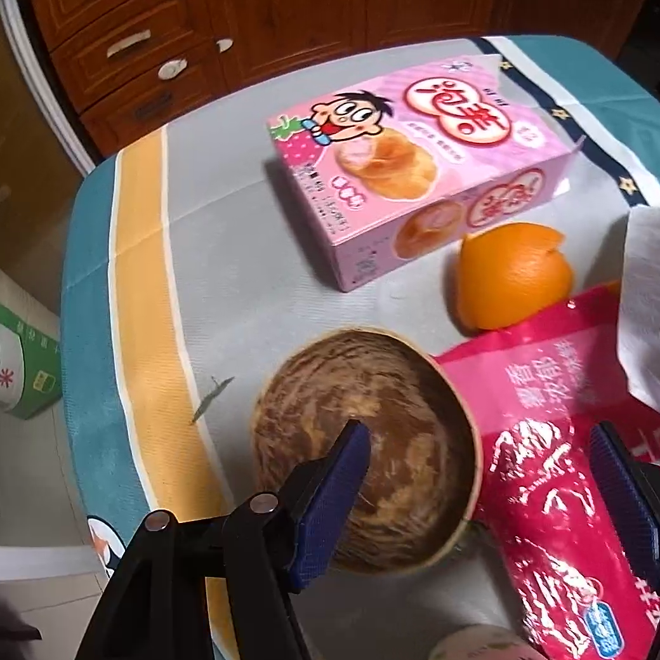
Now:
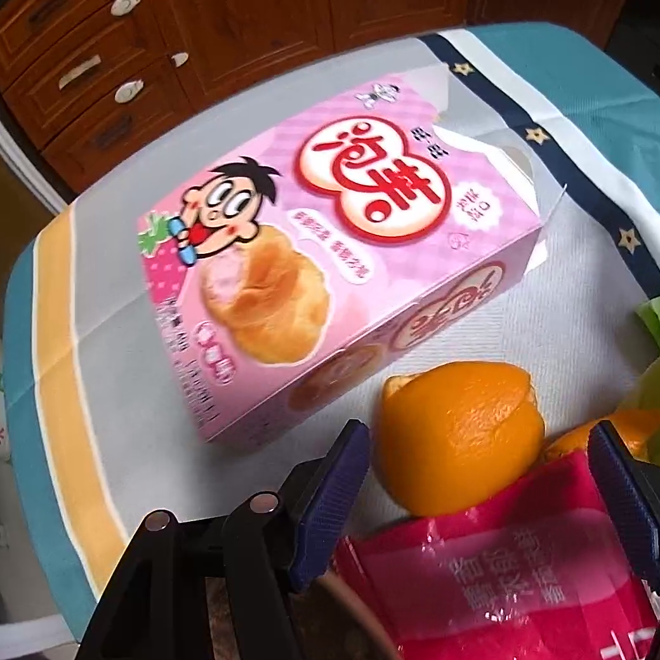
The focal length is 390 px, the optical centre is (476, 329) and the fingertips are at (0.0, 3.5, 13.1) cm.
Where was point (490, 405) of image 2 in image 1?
[537, 247]
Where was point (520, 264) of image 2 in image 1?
[552, 184]
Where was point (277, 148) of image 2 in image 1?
[387, 88]
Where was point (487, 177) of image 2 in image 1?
[534, 121]
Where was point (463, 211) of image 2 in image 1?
[520, 136]
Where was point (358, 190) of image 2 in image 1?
[451, 116]
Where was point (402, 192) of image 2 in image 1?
[481, 121]
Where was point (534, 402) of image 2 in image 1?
[564, 255]
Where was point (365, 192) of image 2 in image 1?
[456, 117]
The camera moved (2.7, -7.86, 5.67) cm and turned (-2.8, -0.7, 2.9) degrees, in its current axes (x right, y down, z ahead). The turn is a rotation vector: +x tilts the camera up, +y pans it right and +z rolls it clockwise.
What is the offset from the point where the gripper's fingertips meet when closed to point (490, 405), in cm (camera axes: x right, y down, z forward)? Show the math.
Match in image 1: (537, 247)
Lens distortion: small
With the camera's turn undone = (537, 247) rotated by (2.8, 0.7, -2.9) degrees = (538, 224)
Parallax in y = 224 - 405 = -181 px
Pixels from centre = 224 - 329 = -105 px
Depth = (focal length * move down - pixels from centre * move ahead) / parallax = (390 * (-7.86) - (-105) * 5.67) / (-181) = (-3065.4 - (-595.35)) / (-181) = -2470.05 / (-181) = 13.6 cm
Right of the camera = (x - centre x) * depth / focal length = (490 - 476) * 13.6 / 390 = 0.5 cm
Down from the camera = (y - centre y) * depth / focal length = (405 - 329) * 13.6 / 390 = 2.7 cm
Offset = (right, down, depth) - fingertips = (0.5, 2.7, 13.6) - (0.0, 3.5, 13.1) = (0.5, -0.8, 0.5) cm
Between the fingers? maybe
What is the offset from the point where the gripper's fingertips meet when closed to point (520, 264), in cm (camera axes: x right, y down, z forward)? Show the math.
Match in image 1: (552, 184)
Lens distortion: too large to triangulate
Depth: about 16.9 cm
Right of the camera = (x - centre x) * depth / focal length = (520 - 476) * 16.9 / 390 = 1.9 cm
Down from the camera = (y - centre y) * depth / focal length = (264 - 329) * 16.9 / 390 = -2.8 cm
Offset = (right, down, depth) - fingertips = (1.9, -2.8, 16.9) - (0.0, 3.5, 13.1) = (1.9, -6.3, 3.8) cm
Between the fingers? no
